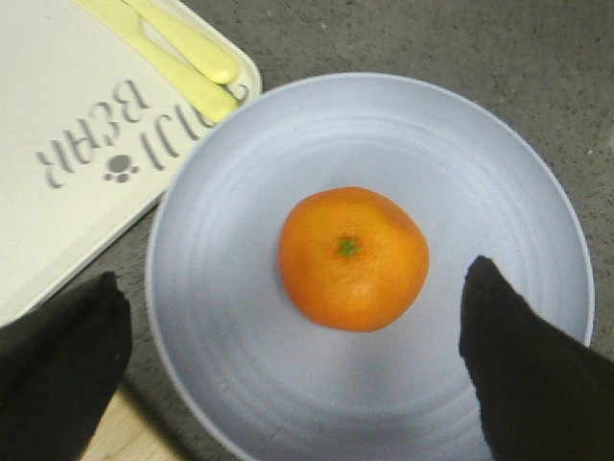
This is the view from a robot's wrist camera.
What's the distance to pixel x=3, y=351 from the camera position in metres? It's about 0.069 metres away.
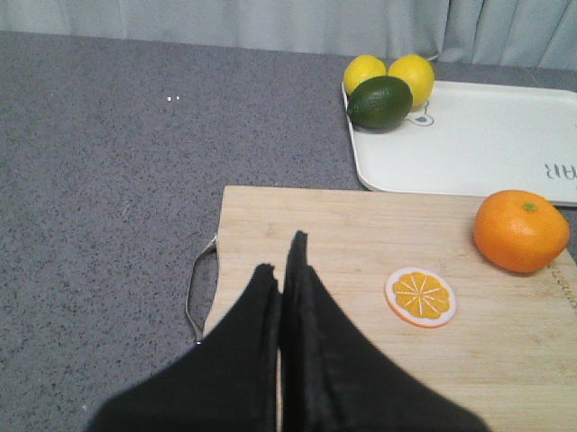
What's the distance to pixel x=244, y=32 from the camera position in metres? It's about 0.720 metres away.
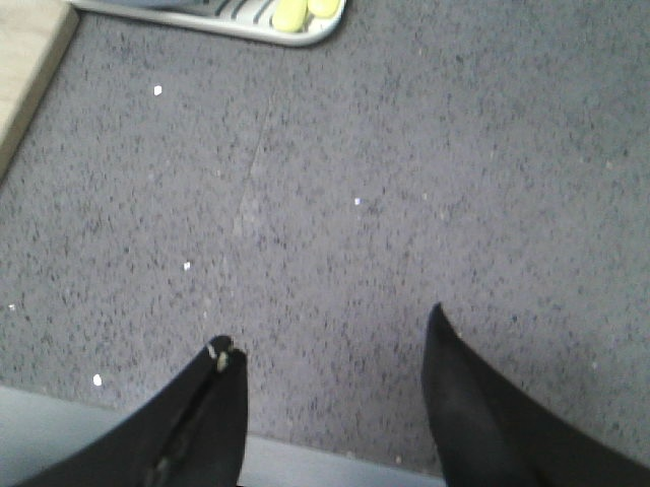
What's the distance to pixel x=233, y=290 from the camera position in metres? It's about 0.295 metres away.
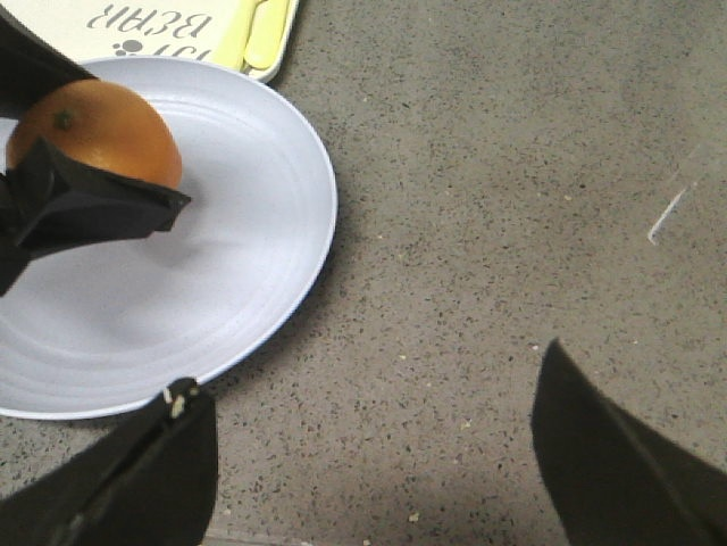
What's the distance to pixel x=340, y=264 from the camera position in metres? It's about 0.308 metres away.
